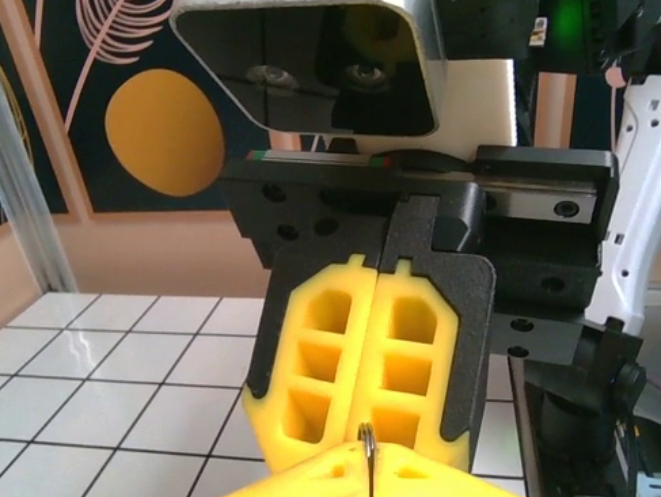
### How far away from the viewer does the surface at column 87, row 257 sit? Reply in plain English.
Its depth is about 905 mm.

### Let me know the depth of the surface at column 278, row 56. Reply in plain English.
That's 102 mm.

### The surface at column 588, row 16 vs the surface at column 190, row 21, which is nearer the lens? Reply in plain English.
The surface at column 190, row 21 sits closer.

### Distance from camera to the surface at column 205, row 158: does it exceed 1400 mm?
no

